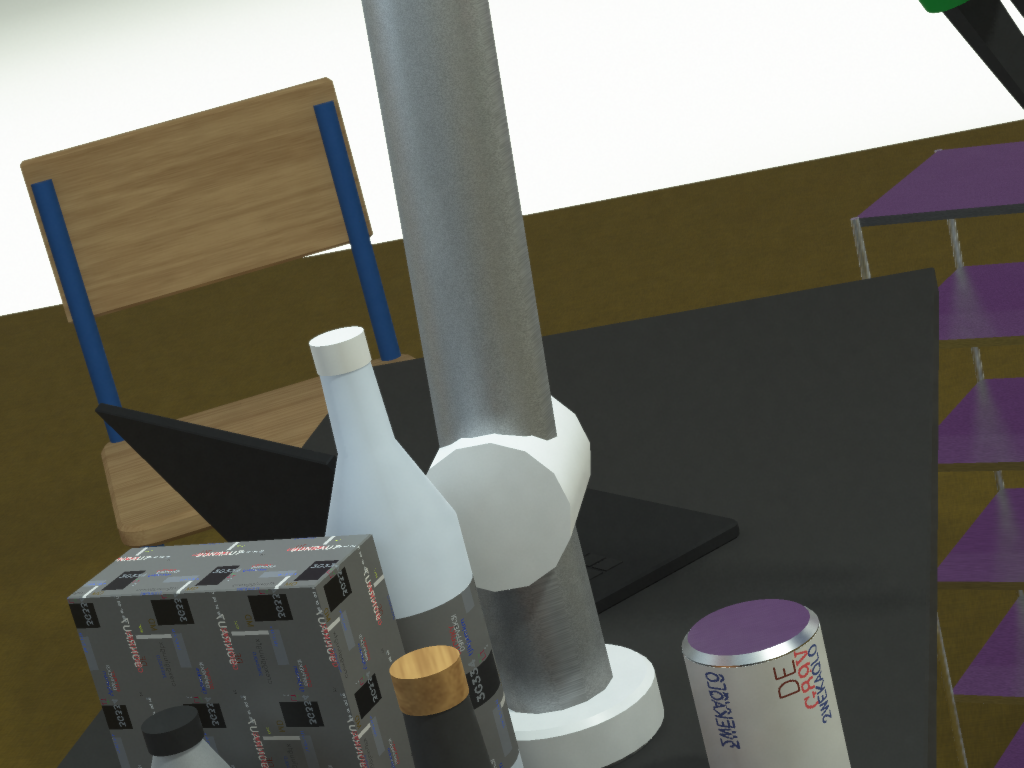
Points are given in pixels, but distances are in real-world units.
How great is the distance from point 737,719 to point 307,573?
23.6 cm

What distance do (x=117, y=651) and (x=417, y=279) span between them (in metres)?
0.26

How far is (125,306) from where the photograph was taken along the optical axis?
287.3cm

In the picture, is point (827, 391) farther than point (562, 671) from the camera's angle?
Yes

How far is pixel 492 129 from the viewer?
119.5 centimetres

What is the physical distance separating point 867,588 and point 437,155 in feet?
1.48

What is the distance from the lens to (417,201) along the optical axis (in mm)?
1202

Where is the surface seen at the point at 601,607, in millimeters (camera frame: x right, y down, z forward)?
(61, 153, 1495)

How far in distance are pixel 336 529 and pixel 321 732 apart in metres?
0.11

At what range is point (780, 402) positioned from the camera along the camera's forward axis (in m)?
1.83

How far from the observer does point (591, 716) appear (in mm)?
1269

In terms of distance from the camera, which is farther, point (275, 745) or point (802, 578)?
point (802, 578)

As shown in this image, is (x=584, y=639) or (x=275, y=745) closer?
(x=275, y=745)

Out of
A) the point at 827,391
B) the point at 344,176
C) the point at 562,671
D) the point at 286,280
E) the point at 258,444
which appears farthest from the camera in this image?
the point at 286,280

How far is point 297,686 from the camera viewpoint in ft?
3.69

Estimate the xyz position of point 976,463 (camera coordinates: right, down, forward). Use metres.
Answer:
(0.476, 0.081, 2.230)

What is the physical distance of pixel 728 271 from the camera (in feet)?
15.58

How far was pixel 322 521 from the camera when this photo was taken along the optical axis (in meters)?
1.47

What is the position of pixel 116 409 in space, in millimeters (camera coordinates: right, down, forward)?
(-288, 19, 1585)

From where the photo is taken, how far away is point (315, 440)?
204.1cm

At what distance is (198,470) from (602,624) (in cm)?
31.5

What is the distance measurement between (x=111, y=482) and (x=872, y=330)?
114.9 centimetres

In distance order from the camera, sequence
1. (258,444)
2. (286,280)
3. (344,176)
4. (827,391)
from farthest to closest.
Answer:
(286,280), (344,176), (827,391), (258,444)
